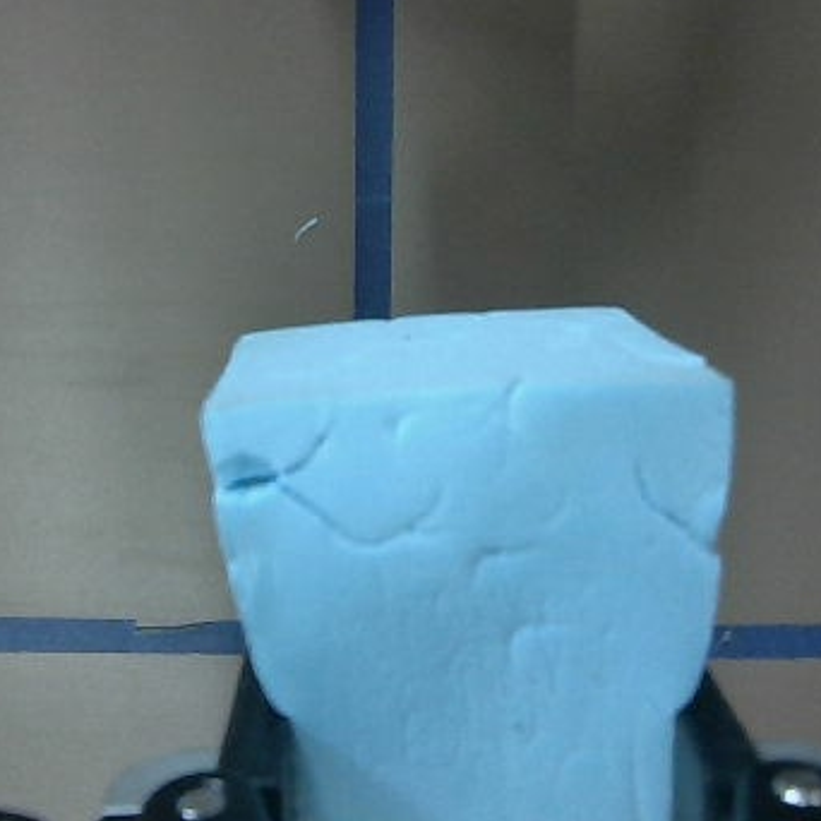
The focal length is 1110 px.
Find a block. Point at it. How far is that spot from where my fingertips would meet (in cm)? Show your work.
Where the fingertips would meet: at (464, 688), depth ≈ 16.0 cm
Block: at (471, 502), depth ≈ 13.0 cm
Forward = object depth − fingertip depth = 13.0 − 16.0 = -3.0 cm
Right of the fingertips ≈ -0.1 cm
Down from the fingertips ≈ -3.3 cm
Total distance = √(forward² + right² + down²) = √((-3.0)² + (-0.1)² + (-3.3)²) = 4.5 cm
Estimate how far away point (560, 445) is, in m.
0.129
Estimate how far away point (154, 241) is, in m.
0.311
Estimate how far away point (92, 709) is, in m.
0.327
